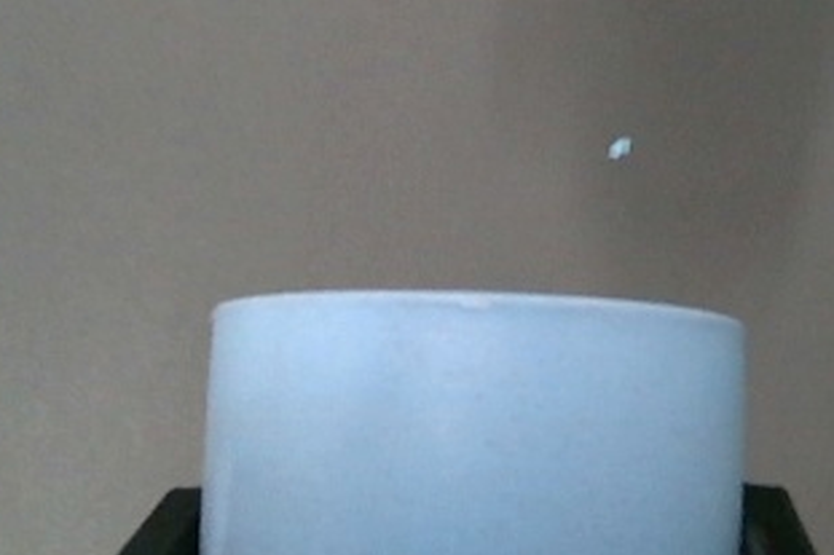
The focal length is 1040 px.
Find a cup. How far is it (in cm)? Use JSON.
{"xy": [473, 497], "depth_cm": 11.4}
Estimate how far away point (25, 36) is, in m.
0.32
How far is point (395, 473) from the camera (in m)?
0.12
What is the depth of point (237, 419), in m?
0.13
